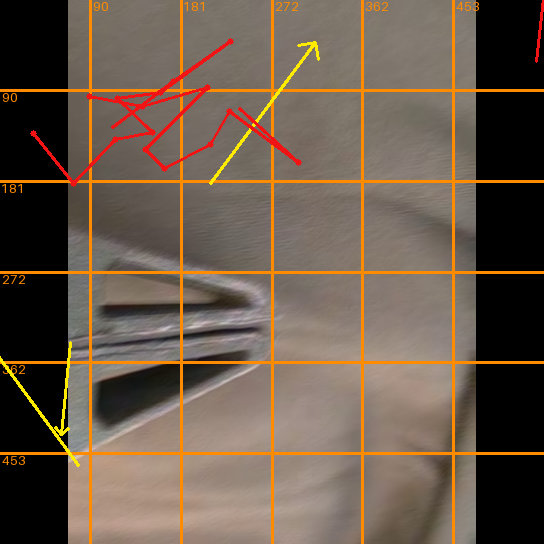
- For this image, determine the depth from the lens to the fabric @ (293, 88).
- Looking through the camera, the fabric @ (293, 88) is about 178 millimeters away.
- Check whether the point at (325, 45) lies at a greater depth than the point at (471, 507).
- no
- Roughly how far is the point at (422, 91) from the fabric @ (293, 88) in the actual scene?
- The direct distance between the point at (422, 91) and the fabric @ (293, 88) works out to 45 millimeters.
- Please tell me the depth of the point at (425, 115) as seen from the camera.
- From the viewpoint of this photo, the point at (425, 115) is 185 millimeters away.
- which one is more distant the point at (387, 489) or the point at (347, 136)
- Between the point at (387, 489) and the point at (347, 136), the one lying at greater depth is the point at (387, 489).
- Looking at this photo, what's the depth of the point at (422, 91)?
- The distance from the camera to the point at (422, 91) is 183 millimeters.
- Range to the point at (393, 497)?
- Along the camera's viewing axis, the point at (393, 497) is 238 millimeters out.
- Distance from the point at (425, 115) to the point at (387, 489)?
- In the real scene, the point at (387, 489) and the point at (425, 115) are separated by 162 millimeters, point to point.
